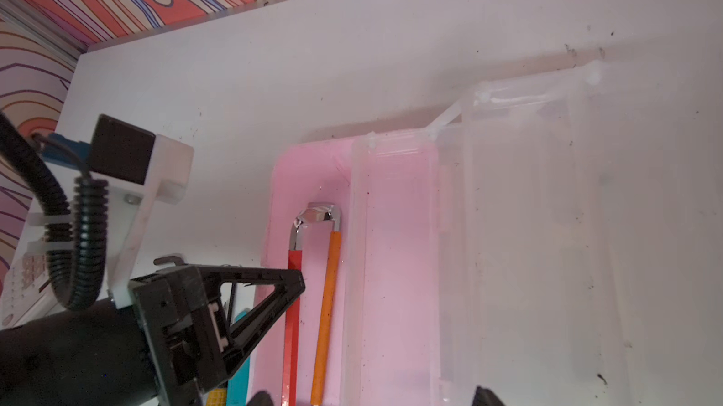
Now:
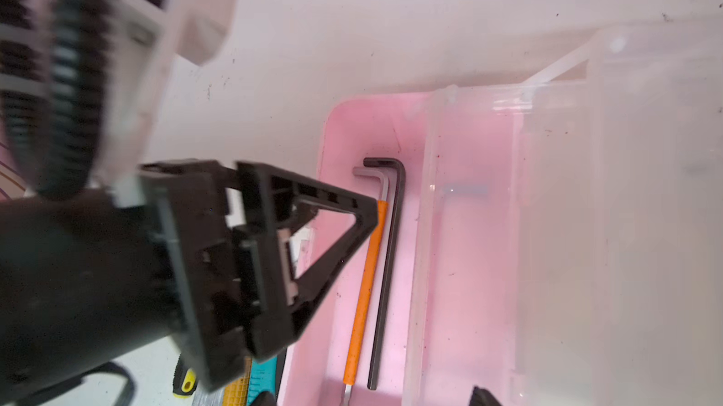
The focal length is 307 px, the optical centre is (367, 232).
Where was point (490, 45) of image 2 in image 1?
[422, 82]
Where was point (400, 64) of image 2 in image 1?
[346, 105]
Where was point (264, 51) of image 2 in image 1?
[226, 102]
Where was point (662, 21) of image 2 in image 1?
[564, 50]
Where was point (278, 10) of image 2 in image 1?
[237, 64]
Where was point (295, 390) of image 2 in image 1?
out of view
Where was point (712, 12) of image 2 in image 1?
[604, 39]
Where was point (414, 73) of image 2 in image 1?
[359, 112]
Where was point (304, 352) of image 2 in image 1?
[266, 380]
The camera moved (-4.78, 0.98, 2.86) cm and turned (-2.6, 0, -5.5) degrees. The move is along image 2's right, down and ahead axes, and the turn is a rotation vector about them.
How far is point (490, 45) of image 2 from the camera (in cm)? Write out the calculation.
In image 1: (422, 82)
Lens distortion: small, but non-square pixels can throw off triangulation
Estimated depth ≈ 31.6 cm
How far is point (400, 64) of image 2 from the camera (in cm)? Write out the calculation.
In image 1: (346, 105)
Lens distortion: small, but non-square pixels can throw off triangulation
Estimated depth ≈ 34.0 cm
